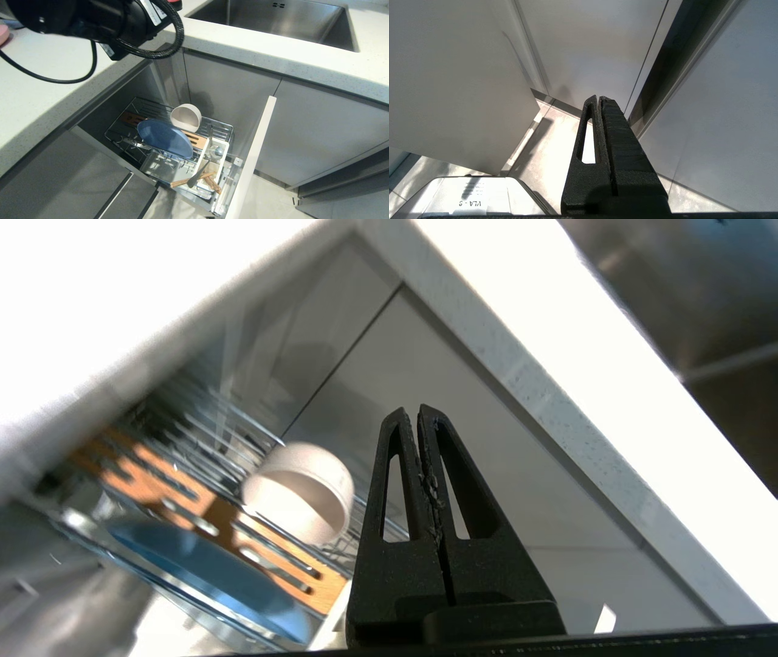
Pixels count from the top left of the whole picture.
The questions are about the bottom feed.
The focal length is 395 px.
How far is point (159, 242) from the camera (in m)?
0.175
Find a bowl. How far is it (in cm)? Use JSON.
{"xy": [298, 495], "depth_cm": 43.9}
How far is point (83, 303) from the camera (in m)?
0.160
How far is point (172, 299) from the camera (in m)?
0.175
